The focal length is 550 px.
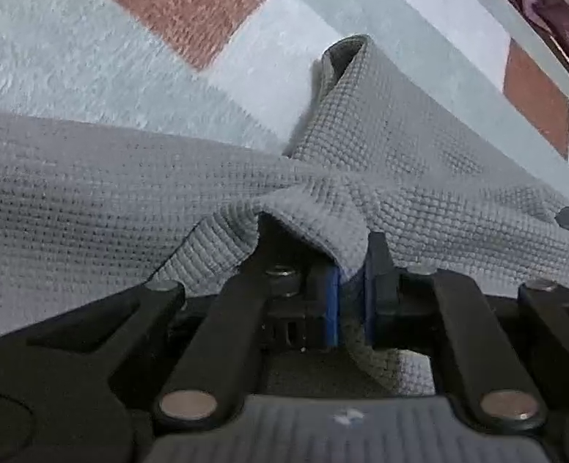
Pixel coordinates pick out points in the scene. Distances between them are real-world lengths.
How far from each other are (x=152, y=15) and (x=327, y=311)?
5.15 inches

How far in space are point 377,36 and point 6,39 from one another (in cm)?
17.1

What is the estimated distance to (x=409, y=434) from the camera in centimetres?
6.1

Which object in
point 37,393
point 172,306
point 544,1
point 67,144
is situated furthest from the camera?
point 544,1

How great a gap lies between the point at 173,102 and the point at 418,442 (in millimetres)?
146

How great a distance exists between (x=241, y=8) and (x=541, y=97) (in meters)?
0.220

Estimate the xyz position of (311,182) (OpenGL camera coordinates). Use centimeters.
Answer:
(0.8, 1.4, -15.7)

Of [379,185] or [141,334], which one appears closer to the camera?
[141,334]

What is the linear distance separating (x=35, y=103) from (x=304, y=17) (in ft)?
0.411

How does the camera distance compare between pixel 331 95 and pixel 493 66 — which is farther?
pixel 493 66

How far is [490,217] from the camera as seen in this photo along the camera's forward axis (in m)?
0.172

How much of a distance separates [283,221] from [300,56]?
10.2 cm

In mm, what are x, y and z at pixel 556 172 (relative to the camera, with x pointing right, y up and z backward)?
(164, 31, -301)

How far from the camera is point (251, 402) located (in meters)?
0.068

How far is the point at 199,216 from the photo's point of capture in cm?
14.1

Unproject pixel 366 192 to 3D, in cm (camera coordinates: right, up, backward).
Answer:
(2.4, 1.1, -16.1)

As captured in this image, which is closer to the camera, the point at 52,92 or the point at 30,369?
the point at 30,369

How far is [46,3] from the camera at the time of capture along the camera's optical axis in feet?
0.523

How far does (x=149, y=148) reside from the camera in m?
0.141

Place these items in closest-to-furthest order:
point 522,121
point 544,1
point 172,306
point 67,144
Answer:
point 172,306 < point 67,144 < point 522,121 < point 544,1

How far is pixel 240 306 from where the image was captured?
0.096 m

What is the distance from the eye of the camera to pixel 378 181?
16.5 centimetres

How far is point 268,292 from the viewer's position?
10.4cm
